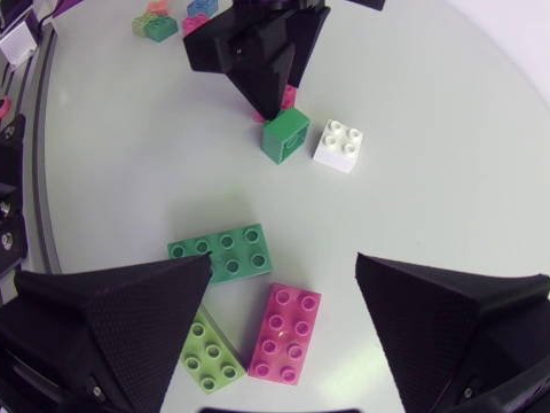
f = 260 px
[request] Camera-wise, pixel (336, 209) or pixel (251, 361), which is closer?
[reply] pixel (251, 361)
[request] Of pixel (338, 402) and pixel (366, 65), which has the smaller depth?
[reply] pixel (338, 402)
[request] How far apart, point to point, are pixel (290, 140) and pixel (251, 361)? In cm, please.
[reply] 15.7cm
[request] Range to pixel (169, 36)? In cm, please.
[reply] 25.5cm
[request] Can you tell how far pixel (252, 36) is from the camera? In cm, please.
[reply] 10.4cm
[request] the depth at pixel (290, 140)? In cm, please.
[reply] 18.3cm
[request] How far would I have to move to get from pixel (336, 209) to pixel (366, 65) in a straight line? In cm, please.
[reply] 18.4cm
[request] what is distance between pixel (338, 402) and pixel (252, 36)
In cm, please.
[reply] 23.1cm
